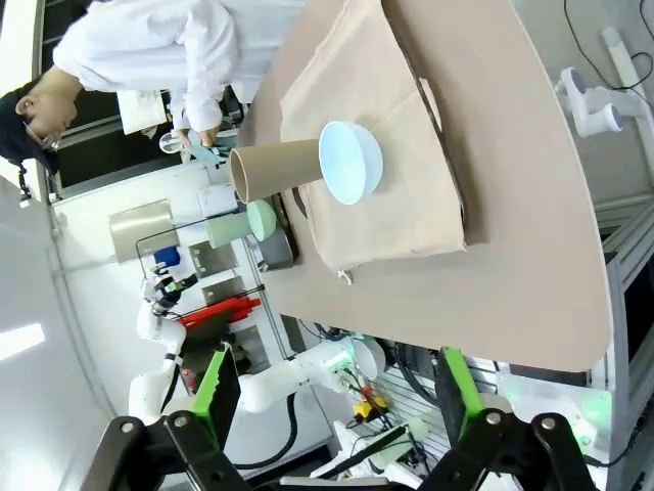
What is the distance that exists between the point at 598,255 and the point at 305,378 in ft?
3.29

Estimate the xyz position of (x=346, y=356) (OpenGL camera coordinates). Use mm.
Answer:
(60, -335, -1169)

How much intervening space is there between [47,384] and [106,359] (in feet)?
4.39

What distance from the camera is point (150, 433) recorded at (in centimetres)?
8.9

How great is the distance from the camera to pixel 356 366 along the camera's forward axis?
116.1 cm

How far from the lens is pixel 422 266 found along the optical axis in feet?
1.63

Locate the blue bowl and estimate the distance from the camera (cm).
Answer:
(353,163), 46.5 cm

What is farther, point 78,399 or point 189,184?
point 189,184

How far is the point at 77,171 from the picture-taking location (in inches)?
155.27

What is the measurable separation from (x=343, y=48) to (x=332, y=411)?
181.19 inches

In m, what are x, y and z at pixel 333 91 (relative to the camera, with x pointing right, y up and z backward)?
(0.008, 0.243, -0.524)

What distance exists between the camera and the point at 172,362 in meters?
1.18

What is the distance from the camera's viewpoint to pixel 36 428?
199.4 cm

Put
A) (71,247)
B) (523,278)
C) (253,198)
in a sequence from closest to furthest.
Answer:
(523,278) < (253,198) < (71,247)

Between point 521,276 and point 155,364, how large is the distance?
4564 mm

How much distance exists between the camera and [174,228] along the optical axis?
4.34 metres

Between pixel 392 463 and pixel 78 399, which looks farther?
pixel 78 399

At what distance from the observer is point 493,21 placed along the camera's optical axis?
0.27m
